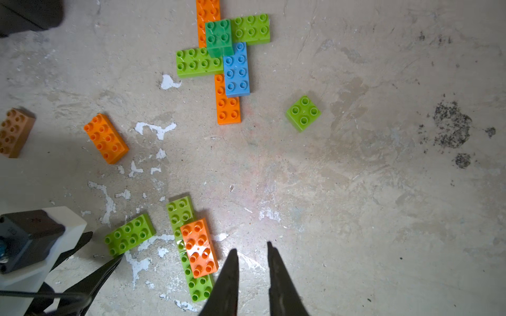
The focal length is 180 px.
Prompt: A crop window starts centred on the image; to move it farther from the orange brick at (106, 138), should it slide left or right?
Response: Right.

Prompt: Measuring x from the photo's centre, increasing to the right, is the lime green studded plastic brick at (137, 231)'s horizontal error positive or negative?
Response: Negative.

Prompt: Which half of the picture (right or left) would you mask so that the lime green studded plastic brick at (137, 231) disappears?
Response: Left.

Prompt: If the gripper pulled the orange brick at (106, 138) sideways toward itself, which way would the orange brick at (106, 138) slide, left or right, from the camera's view?
Response: Right.

